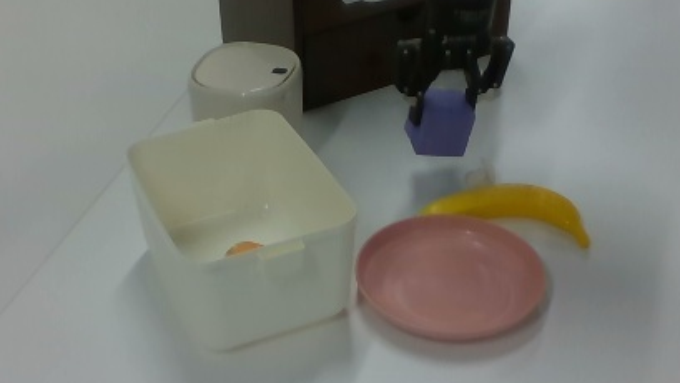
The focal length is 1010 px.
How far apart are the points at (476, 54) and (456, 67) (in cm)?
2.8
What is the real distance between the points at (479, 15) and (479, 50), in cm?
6.1
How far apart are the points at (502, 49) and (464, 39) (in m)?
0.05
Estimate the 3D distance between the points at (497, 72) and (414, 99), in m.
0.10
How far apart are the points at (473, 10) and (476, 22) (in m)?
0.01
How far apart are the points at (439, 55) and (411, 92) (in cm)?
5.5
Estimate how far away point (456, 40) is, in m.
1.14
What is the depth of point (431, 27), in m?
1.13
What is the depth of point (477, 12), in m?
1.10
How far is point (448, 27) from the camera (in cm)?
111.3
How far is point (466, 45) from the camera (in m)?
1.15
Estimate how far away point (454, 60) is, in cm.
115.7
